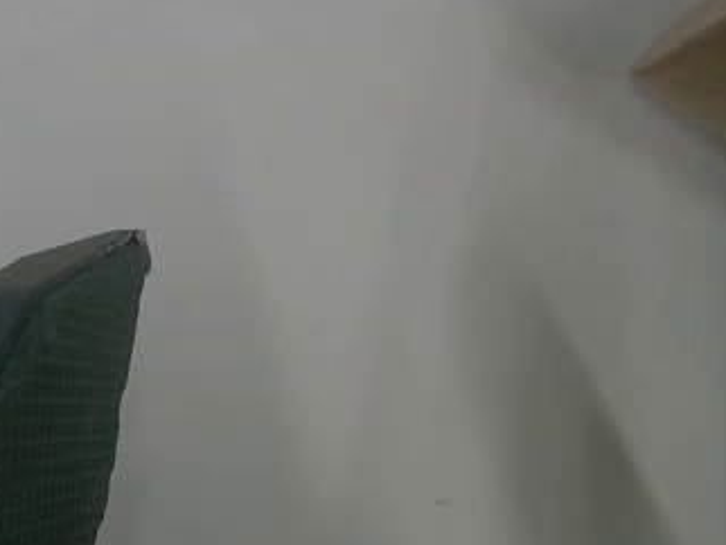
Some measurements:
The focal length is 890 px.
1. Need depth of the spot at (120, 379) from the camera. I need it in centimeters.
9.2 centimeters
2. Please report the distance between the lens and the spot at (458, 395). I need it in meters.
0.146 meters
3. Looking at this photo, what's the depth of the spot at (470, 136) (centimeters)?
18.0 centimeters
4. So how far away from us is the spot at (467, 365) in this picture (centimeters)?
14.9 centimeters
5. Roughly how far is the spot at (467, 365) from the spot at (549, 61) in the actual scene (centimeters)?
7.4 centimeters
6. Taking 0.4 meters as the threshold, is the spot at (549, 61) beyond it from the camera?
Nope
